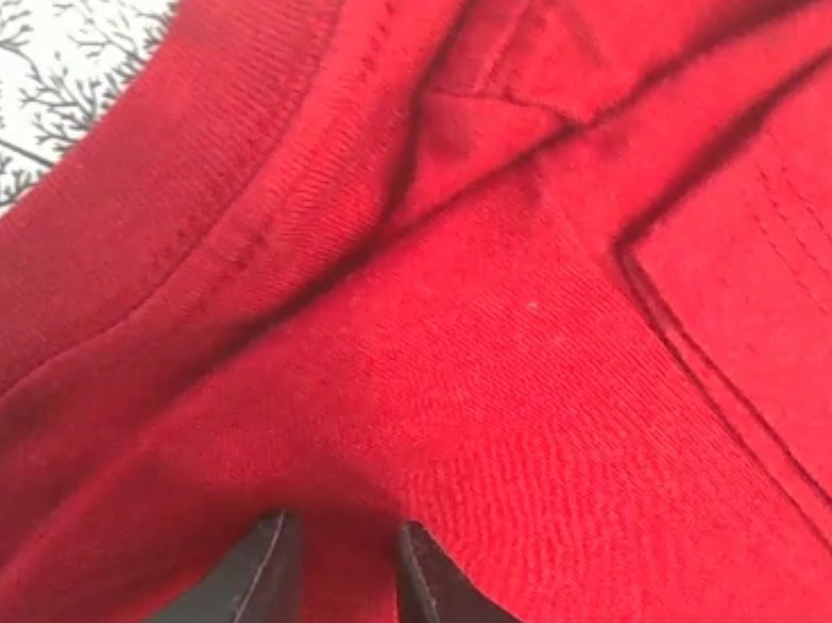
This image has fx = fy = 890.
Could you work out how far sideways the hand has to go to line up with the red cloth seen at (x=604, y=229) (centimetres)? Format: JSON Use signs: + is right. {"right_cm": 3.7}
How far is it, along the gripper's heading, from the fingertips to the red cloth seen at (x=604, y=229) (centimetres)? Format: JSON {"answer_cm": 2.0}
